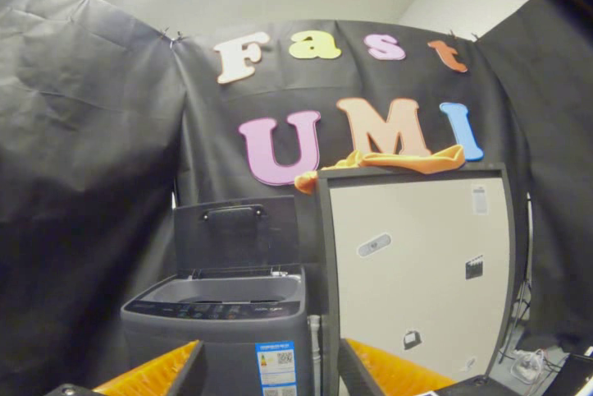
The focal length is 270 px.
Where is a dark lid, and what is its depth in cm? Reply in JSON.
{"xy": [233, 235], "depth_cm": 69.4}
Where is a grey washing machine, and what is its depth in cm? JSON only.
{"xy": [200, 305], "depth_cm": 47.1}
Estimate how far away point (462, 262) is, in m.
0.348
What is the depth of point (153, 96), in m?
0.762
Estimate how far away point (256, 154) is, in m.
0.941
